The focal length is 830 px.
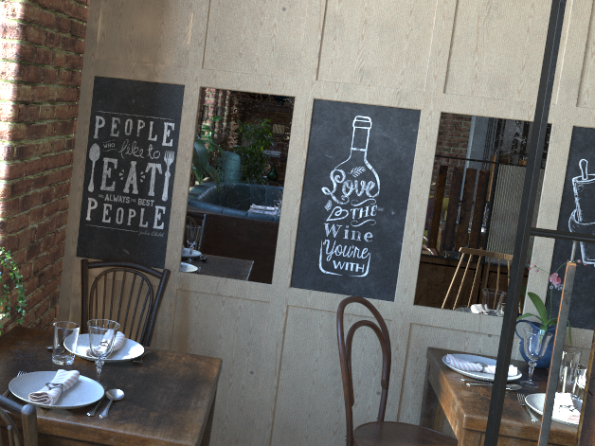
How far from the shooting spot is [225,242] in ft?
11.3

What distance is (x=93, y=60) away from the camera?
3.32 metres

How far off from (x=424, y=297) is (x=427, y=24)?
1.07 metres

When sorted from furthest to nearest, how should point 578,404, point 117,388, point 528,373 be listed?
point 528,373, point 578,404, point 117,388

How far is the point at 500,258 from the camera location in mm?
3443

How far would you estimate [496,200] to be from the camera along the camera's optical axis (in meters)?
3.41

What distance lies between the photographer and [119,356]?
2.72 metres

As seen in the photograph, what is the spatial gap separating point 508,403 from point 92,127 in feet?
6.10

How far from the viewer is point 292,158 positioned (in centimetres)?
338

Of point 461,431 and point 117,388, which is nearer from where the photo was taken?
point 117,388

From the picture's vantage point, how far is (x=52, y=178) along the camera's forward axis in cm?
310

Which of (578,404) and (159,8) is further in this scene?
(159,8)

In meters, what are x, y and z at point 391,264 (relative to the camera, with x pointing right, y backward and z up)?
(0.37, -3.45, -0.16)

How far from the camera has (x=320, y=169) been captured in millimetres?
3394

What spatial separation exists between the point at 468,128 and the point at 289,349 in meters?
1.13

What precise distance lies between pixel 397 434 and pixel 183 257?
3.48 feet

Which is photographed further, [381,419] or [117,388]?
[381,419]

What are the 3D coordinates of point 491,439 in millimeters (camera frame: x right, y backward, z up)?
(359, -1697, -408)

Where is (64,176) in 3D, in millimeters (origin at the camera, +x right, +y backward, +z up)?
(-934, -3279, 184)

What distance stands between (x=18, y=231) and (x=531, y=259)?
1.96 m

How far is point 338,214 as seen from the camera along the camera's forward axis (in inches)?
135

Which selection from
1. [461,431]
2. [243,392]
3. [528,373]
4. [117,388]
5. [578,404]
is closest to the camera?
[117,388]

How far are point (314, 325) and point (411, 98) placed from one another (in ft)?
3.22
